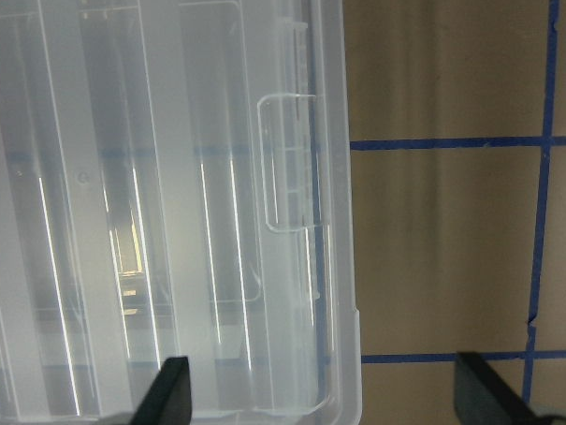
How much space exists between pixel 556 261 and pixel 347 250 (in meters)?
0.305

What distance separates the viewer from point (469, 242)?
46.1 centimetres

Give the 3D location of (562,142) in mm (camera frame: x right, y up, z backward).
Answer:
(286, 71, -440)

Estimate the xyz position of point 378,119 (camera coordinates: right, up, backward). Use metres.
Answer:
(0.097, 0.094, -0.439)

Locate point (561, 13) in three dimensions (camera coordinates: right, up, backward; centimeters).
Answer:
(27.2, 19.4, -41.7)

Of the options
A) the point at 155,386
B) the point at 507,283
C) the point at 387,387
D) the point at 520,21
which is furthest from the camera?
the point at 387,387

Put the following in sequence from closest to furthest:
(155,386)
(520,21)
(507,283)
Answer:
(155,386) < (520,21) < (507,283)

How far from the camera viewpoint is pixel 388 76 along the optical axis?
431mm

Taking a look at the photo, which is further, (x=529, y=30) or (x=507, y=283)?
(x=507, y=283)

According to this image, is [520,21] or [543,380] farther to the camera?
[543,380]

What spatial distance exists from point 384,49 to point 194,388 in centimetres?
36.6

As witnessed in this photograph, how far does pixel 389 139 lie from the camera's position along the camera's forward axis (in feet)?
1.451

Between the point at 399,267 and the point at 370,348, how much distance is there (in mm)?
100

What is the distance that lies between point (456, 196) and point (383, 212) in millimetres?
77

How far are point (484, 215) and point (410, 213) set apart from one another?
7.8cm

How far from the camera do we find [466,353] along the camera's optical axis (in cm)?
14.2

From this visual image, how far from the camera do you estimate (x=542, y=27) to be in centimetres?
42.0

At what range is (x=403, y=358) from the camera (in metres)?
0.492

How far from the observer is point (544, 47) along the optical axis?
0.423 meters

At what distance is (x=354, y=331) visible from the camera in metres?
0.302

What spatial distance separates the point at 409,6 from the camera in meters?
0.418

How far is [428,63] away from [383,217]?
16.1 centimetres

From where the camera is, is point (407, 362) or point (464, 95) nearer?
point (464, 95)
